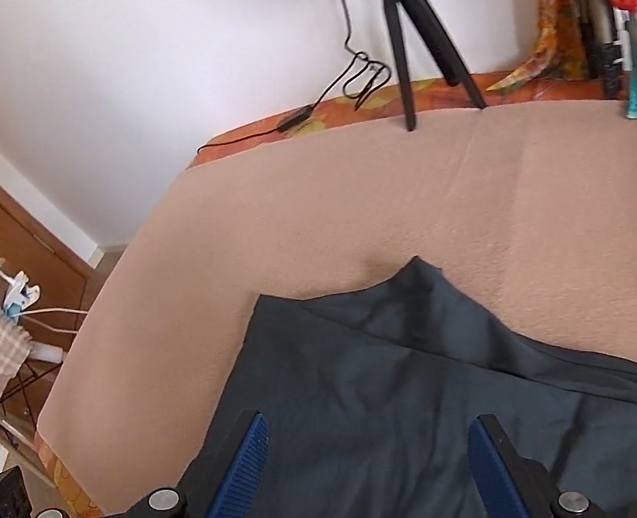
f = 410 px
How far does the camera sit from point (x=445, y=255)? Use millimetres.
~302 millimetres
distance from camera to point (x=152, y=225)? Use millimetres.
~659 millimetres
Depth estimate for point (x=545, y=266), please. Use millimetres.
~251 millimetres
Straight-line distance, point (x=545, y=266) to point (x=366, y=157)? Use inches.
~9.6 inches
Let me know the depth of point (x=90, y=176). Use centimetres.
~115.5 centimetres
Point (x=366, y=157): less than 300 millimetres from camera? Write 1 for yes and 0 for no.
0
